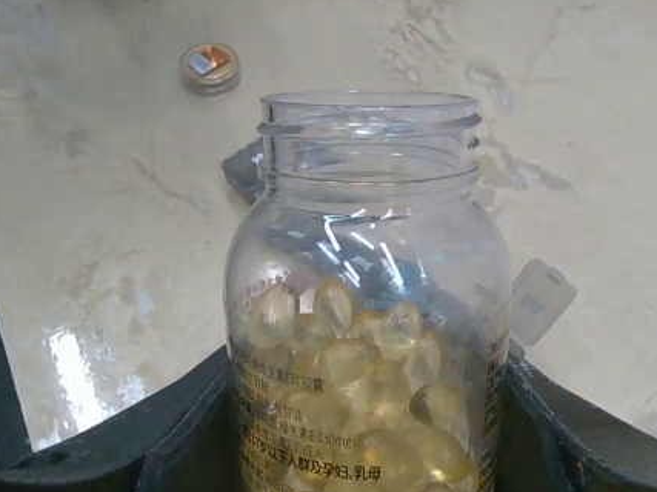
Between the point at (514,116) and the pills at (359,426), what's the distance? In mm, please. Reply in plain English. The vector from the point at (514,116) to the pills at (359,426) has a length of 365 mm.
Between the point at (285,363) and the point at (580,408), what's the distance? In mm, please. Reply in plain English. The vector from the point at (285,363) to the point at (580,408) has a length of 48 mm.
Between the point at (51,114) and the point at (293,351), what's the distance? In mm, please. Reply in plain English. The vector from the point at (51,114) to the point at (293,351) has a length of 379 mm.
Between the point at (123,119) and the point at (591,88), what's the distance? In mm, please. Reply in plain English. The vector from the point at (123,119) to the point at (591,88) has a length of 326 mm.
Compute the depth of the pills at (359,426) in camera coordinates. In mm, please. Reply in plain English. The camera sees the pills at (359,426) at a depth of 90 mm.
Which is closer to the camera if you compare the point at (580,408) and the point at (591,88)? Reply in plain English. In this photo, of the point at (580,408) and the point at (591,88), the one closer to the camera is the point at (580,408).
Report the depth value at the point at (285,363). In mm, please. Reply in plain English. The depth of the point at (285,363) is 92 mm.
